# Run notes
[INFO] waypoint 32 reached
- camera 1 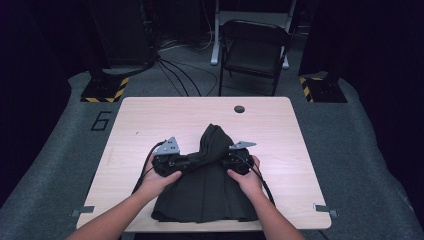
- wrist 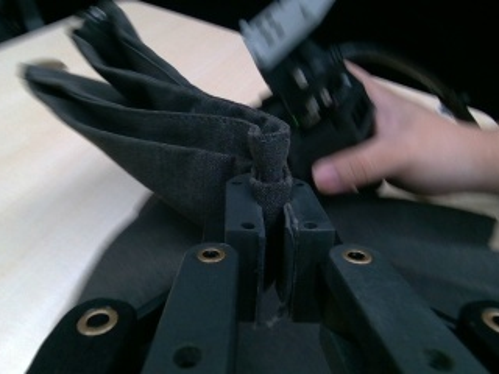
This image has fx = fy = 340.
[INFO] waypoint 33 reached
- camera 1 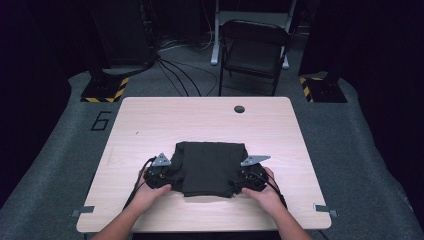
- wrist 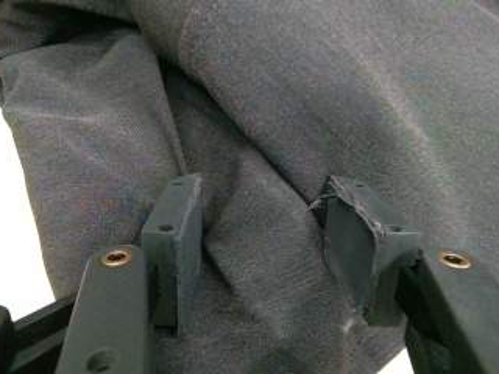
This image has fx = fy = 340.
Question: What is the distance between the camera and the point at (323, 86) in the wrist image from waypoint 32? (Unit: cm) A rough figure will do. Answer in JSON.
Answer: {"value_cm": 18}

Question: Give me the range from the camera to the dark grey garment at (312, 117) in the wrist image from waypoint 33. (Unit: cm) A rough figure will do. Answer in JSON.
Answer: {"value_cm": 10}

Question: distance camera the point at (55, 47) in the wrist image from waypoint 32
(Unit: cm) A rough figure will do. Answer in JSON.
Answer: {"value_cm": 44}

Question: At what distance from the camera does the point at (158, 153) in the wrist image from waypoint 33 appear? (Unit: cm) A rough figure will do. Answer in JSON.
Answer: {"value_cm": 10}

